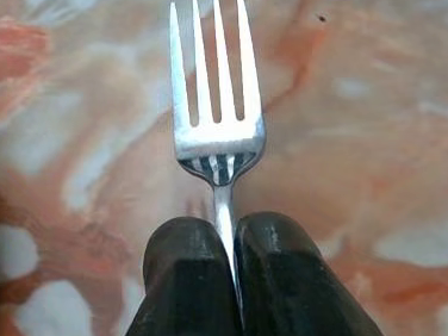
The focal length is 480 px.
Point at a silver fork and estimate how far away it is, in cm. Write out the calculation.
Pixel: (213, 150)
Edges: (175, 145), (264, 135)
Size in pixels = sqrt((264 - 175)^2 + (145 - 135)^2) = 90 px
Actual size ≈ 2.4 cm
Distance from the camera = focal length * actual size / size in pixels = 480 * 2.4 / 90 = 12.8 cm
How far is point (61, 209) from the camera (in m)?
0.162
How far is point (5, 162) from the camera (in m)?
0.177
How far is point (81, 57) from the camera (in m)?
0.204
